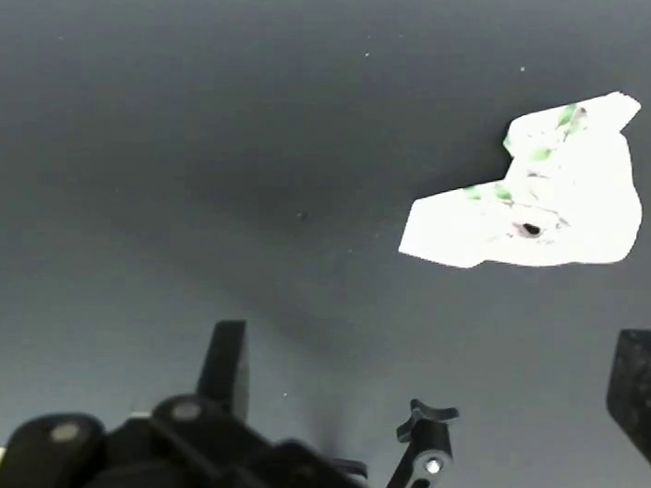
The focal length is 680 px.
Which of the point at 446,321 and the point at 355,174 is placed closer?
the point at 355,174

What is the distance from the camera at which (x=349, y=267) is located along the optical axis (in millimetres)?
631

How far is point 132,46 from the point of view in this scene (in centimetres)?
53.6

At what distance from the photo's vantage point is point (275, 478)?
0.293 ft

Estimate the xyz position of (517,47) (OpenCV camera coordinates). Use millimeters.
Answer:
(147, -151, 533)

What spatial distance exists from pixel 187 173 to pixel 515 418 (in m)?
0.427

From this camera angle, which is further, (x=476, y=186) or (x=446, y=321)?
(x=446, y=321)

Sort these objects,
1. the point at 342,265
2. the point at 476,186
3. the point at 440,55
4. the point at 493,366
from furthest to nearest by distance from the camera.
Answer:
the point at 493,366 → the point at 342,265 → the point at 476,186 → the point at 440,55

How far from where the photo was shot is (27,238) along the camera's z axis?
621 millimetres

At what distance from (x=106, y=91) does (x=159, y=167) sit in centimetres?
7.5

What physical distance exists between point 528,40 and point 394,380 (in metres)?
0.351

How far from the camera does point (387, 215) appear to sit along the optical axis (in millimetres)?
604

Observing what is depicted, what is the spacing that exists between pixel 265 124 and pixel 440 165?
151mm

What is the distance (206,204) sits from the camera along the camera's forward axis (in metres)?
0.602

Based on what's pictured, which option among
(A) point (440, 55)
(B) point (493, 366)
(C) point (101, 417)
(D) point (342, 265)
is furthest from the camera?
(C) point (101, 417)

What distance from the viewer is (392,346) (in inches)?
26.59

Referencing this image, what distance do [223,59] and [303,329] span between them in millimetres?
270

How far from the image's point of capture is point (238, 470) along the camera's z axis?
9.1 cm

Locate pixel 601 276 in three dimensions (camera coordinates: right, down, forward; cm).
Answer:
(25.4, 3.0, 63.2)

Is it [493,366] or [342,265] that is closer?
[342,265]

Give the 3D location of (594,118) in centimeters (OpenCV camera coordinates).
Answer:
(20.0, -9.3, 51.6)

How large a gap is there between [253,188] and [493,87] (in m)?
0.216

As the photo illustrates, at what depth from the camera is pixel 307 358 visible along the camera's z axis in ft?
2.247
